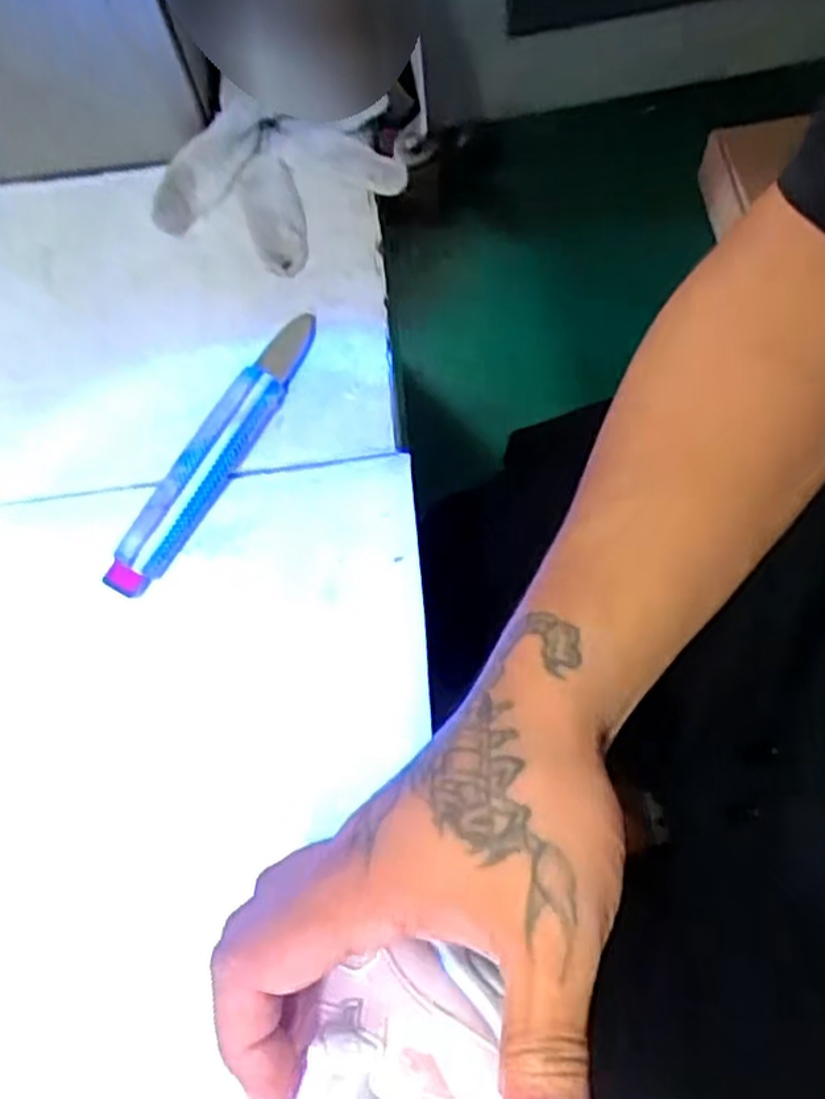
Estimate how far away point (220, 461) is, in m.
0.412
